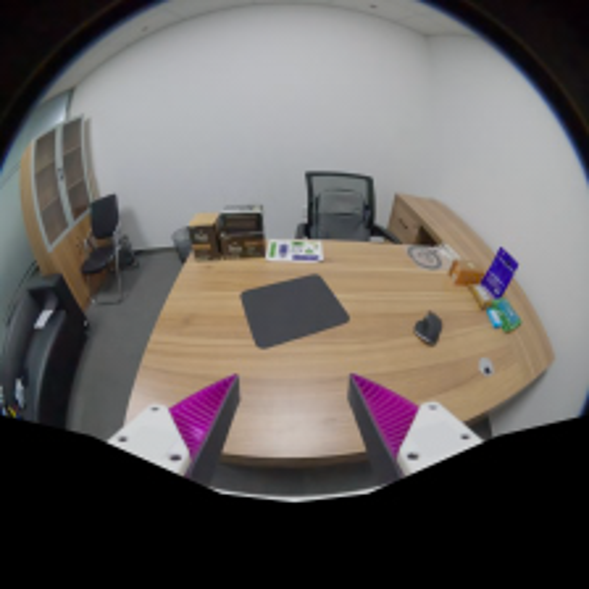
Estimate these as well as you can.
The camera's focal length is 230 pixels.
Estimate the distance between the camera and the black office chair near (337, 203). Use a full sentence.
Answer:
The range from the camera to the black office chair near (337, 203) is 116.9 cm.
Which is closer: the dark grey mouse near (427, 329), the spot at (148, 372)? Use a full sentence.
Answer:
Of the dark grey mouse near (427, 329) and the spot at (148, 372), the shallower in depth is the spot at (148, 372).
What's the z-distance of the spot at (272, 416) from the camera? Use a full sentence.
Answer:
The scene depth at the spot at (272, 416) is 41.3 cm.
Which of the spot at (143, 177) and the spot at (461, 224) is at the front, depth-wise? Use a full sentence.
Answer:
Depth-wise, of the spot at (143, 177) and the spot at (461, 224), the nearer is the spot at (461, 224).
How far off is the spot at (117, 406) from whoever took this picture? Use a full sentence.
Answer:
The distance between the lens and the spot at (117, 406) is 97.5 cm.
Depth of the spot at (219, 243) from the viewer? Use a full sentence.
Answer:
The camera sees the spot at (219, 243) at a depth of 75.4 cm.
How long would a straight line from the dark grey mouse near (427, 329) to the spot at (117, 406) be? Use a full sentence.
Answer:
The spot at (117, 406) lies at a distance from the dark grey mouse near (427, 329) of about 167.3 cm.
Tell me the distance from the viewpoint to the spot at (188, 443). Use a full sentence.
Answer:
The spot at (188, 443) sits 7.6 cm from the camera.
